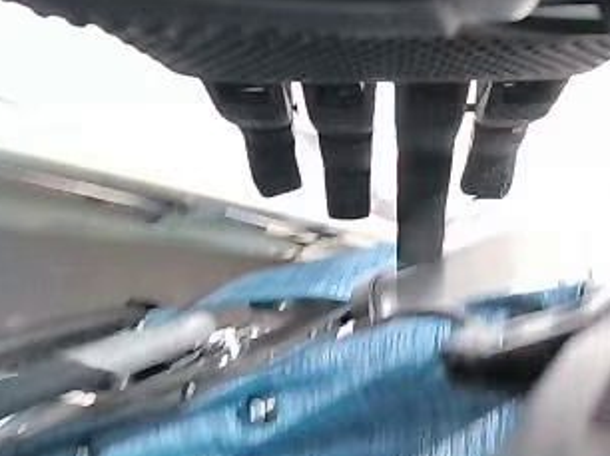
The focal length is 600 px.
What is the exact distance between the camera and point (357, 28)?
0.07 m

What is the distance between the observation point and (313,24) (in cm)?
6.7

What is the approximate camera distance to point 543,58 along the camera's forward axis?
0.08 metres

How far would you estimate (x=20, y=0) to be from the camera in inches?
2.64
